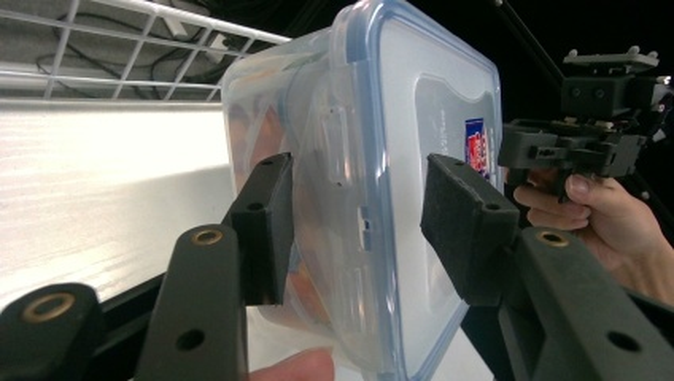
[INFO] real distance pixel (549, 156) to pixel (573, 99): 9.1 centimeters
[INFO] real distance pixel (105, 356) to pixel (461, 265): 7.8 centimeters
[INFO] real distance pixel (236, 235) to pixel (519, 92): 124.5 centimeters
[INFO] pixel (519, 92) camera depth: 111.1 centimeters
[INFO] depth of pixel (573, 99): 27.9 centimeters
[INFO] pixel (105, 356) observed depth: 6.1 centimeters
